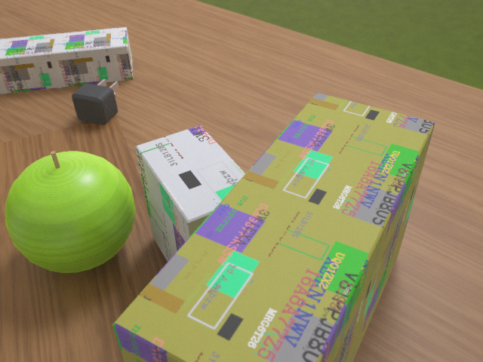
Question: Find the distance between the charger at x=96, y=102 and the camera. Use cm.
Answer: 40.4

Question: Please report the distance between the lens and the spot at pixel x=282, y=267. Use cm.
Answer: 17.0

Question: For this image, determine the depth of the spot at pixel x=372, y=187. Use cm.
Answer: 20.1

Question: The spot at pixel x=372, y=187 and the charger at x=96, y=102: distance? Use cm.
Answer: 27.5

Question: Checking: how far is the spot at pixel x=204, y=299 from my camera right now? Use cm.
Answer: 16.0

